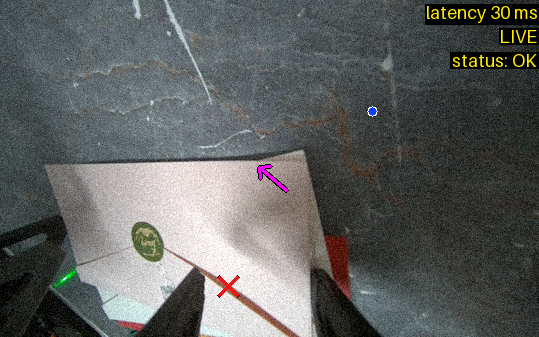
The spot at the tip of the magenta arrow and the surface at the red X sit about eight centimetres from each other.
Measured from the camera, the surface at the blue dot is seven centimetres away.
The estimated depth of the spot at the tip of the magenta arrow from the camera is nine centimetres.
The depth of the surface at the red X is twelve centimetres.
